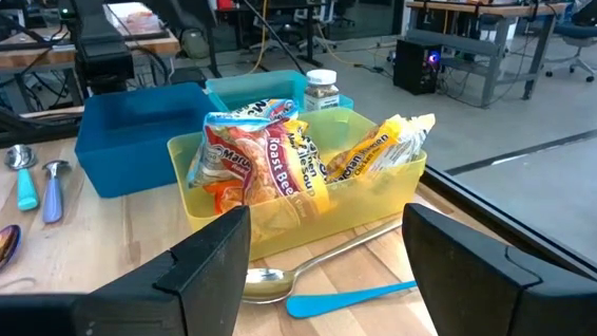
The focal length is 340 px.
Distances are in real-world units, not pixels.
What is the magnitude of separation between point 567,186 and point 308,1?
370.6 cm

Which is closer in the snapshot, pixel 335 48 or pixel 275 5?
pixel 275 5

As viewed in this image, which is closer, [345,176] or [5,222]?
[345,176]

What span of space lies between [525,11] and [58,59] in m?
3.21

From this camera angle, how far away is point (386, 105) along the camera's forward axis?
3.15 metres

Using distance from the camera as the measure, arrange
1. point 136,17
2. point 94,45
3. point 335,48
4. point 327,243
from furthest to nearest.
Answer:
point 335,48
point 136,17
point 94,45
point 327,243

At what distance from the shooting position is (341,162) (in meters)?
0.36

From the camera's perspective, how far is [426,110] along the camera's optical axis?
300.9 centimetres

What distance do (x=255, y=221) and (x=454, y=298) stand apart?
0.23m

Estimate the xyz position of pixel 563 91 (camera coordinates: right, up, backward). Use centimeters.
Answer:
(263.2, 75.8, -333.0)

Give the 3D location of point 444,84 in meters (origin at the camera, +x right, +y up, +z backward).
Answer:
(1.481, 0.850, -3.438)

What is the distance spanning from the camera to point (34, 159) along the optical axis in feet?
1.71

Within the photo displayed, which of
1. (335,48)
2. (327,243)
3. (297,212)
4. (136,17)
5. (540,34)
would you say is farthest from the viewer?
(335,48)

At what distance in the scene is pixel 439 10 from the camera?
338.2 cm

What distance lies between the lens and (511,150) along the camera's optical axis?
230.6 cm

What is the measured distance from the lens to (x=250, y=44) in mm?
4987

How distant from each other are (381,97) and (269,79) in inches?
110.47

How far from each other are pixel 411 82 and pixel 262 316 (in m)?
3.44

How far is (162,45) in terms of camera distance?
1535 millimetres

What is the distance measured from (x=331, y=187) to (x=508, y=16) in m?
3.21

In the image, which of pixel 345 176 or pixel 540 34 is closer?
pixel 345 176

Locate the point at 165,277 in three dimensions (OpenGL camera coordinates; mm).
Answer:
(-25, -20, -64)

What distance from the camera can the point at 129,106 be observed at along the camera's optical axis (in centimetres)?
61.8
